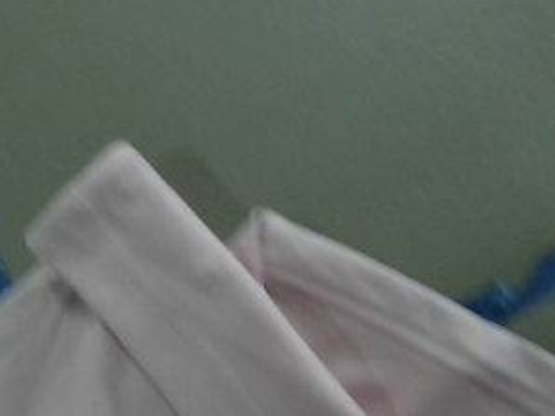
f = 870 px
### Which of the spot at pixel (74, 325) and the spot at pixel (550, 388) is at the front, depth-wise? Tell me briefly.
The spot at pixel (550, 388) is closer to the camera.

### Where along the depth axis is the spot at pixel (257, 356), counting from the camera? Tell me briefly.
Roughly 24.0 cm.

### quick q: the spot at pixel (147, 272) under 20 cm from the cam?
no

